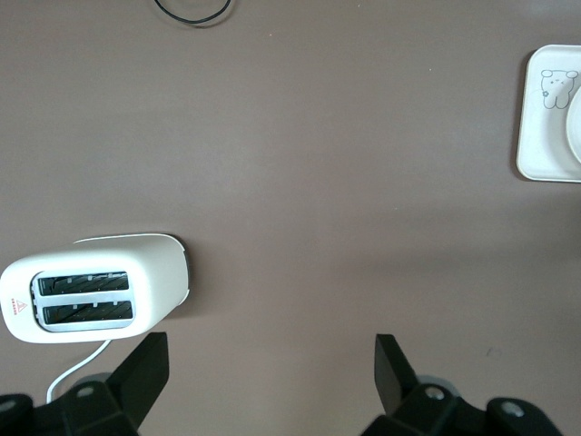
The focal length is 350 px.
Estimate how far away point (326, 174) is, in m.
0.614
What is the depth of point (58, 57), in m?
0.605
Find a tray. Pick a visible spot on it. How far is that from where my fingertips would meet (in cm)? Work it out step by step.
Where the fingertips would meet: pixel (271, 355), depth ≈ 16.4 cm
Tray: pixel (551, 108), depth ≈ 58.9 cm
Ahead = object depth - fingertip depth = 58.9 - 16.4 = 42.5 cm
Right of the fingertips ≈ 44.6 cm
Down from the fingertips ≈ -25.4 cm
Straight-line distance = sqrt(ahead^2 + right^2 + down^2) = sqrt(42.5^2 + 44.6^2 + (-25.4)^2) = 66.6 cm
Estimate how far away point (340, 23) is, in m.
0.589
